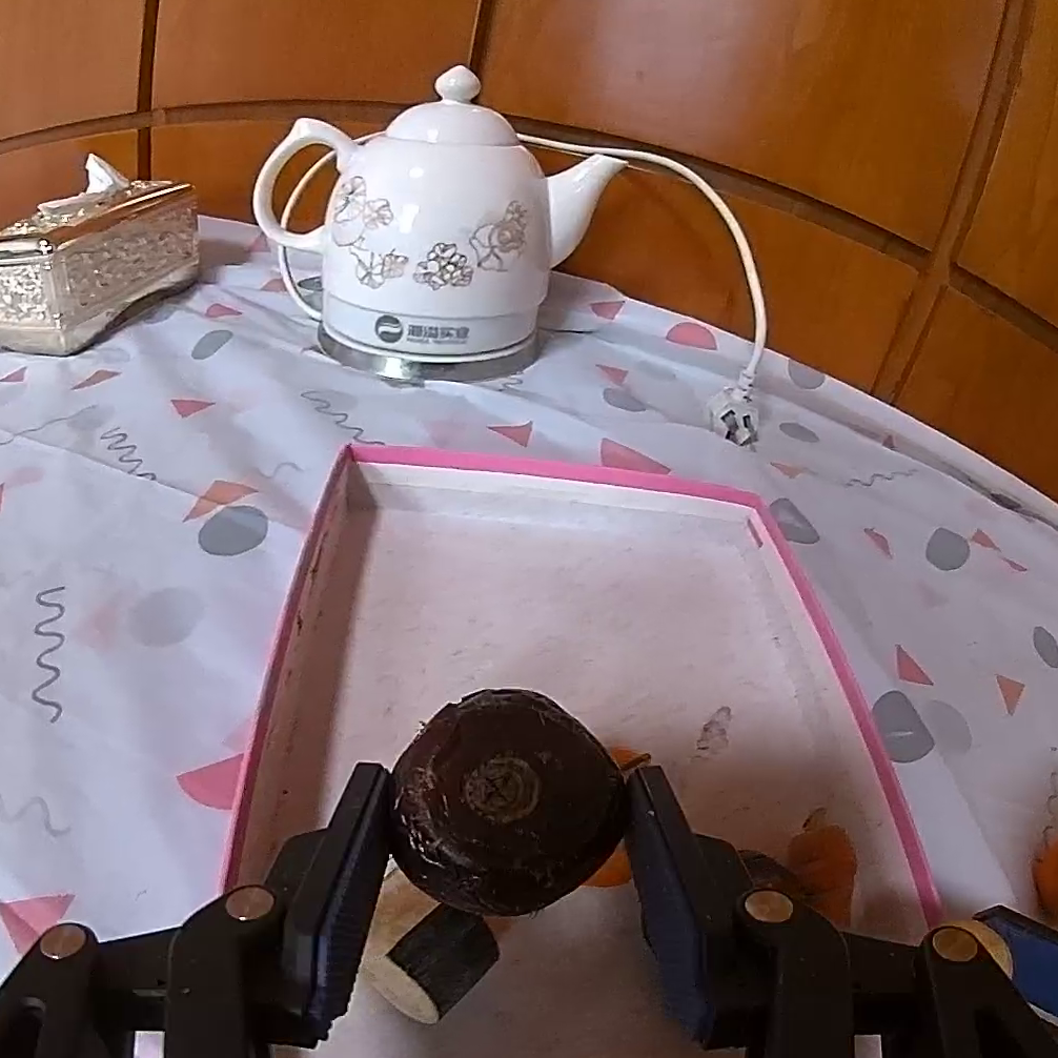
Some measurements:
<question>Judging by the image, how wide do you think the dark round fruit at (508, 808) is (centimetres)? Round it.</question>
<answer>4</answer>
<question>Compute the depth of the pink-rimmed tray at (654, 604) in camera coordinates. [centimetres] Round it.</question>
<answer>25</answer>
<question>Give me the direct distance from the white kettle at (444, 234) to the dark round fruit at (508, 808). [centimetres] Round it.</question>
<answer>32</answer>
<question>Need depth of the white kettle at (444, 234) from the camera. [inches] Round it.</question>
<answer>12</answer>
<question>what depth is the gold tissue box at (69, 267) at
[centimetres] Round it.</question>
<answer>33</answer>
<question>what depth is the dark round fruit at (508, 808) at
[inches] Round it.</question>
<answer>4</answer>
